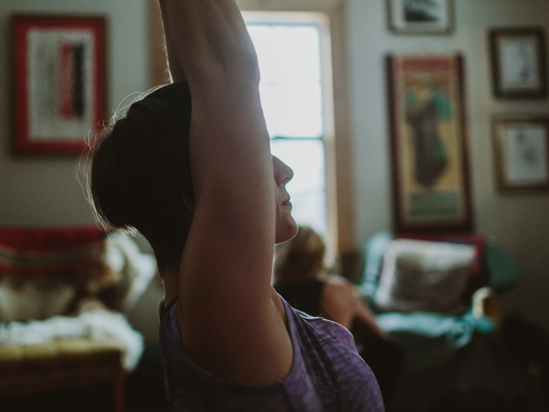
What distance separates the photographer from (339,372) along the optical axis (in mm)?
383

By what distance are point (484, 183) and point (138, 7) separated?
9.07 feet

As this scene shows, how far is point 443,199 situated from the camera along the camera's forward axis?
349 cm

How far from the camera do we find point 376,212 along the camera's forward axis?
346 centimetres

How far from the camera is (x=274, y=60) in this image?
3340 mm

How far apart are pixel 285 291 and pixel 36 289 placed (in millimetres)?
1633

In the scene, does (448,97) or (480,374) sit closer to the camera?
(480,374)

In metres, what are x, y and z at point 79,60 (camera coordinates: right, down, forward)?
(-1.29, -0.97, 3.17)

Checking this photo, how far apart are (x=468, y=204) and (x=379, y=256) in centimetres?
95

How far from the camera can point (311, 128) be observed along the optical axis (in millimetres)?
3438

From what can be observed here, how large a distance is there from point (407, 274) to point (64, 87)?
8.15ft

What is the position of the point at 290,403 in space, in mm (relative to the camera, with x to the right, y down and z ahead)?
(11, 138, 333)

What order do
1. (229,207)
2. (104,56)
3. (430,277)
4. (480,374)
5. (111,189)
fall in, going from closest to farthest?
(229,207), (111,189), (480,374), (430,277), (104,56)

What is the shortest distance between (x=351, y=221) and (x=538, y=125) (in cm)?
162

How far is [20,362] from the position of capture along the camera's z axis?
196 cm

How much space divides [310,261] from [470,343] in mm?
1192

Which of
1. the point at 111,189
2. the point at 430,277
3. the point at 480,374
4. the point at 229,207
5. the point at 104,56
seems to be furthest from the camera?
the point at 104,56

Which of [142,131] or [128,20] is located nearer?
[142,131]

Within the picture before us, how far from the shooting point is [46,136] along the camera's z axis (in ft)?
10.3

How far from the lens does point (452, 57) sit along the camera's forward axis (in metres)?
3.52

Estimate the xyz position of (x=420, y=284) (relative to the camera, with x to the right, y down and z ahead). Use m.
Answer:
(0.82, 0.45, 2.69)

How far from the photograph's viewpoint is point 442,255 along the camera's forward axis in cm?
273

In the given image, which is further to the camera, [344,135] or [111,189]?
[344,135]
